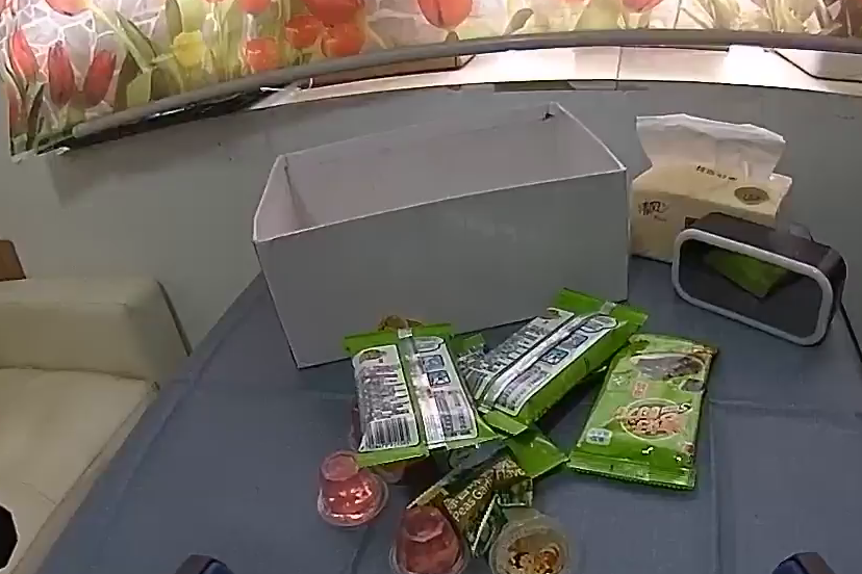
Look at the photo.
In three-dimensional space, how far apart are the tissue box at x=667, y=194 and the white box at x=465, y=223? Answer: Around 19.0 centimetres.
For a two-finger grasp, how wide is the white box at x=465, y=223? Answer: Probably around 28.4 centimetres.
Compute the depth of the white box at x=465, y=223 in camera coordinates. Answer: 46.5 centimetres from the camera.
